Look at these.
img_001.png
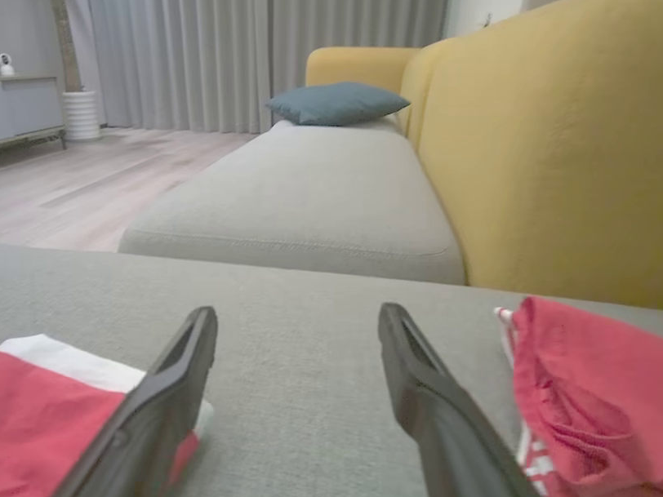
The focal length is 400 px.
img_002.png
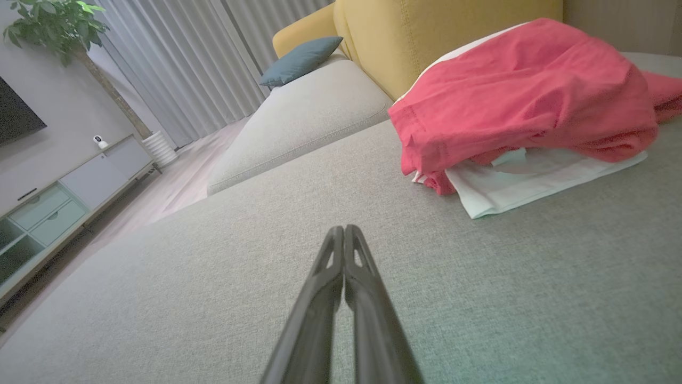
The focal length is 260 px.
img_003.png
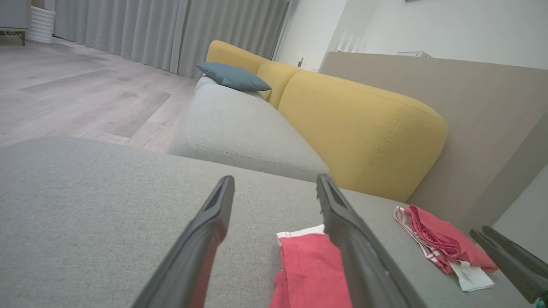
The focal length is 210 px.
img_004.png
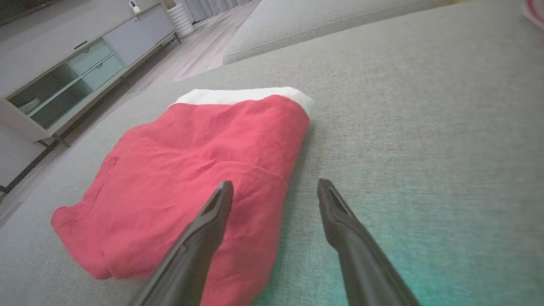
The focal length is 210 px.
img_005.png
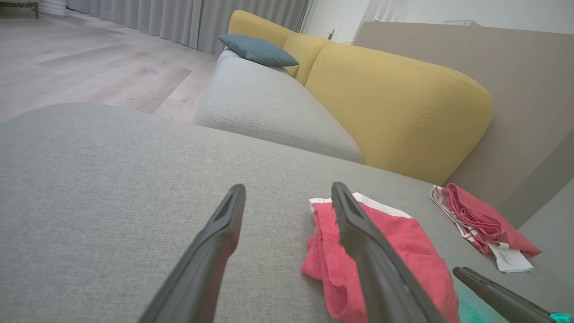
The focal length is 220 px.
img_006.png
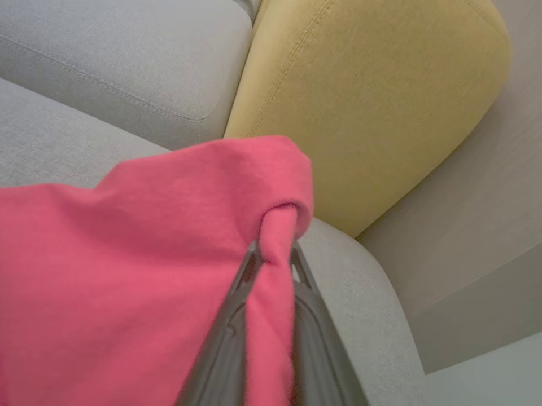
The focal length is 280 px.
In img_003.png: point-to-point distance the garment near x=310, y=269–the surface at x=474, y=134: 32.8 inches
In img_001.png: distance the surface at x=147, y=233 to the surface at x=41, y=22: 132.7 inches
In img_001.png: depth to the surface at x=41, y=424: 6.7 inches
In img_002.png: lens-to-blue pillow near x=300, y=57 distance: 61.2 inches
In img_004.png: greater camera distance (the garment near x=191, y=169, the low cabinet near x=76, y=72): the low cabinet
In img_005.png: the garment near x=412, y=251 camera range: 9.8 inches
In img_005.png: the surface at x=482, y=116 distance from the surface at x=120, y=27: 149.9 inches
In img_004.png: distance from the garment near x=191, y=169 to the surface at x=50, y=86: 89.9 inches
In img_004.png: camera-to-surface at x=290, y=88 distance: 6.1 inches
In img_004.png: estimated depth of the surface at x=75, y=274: 7.2 inches
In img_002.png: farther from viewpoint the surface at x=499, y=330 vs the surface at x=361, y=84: the surface at x=361, y=84
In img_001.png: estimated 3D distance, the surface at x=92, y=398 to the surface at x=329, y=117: 60.9 inches
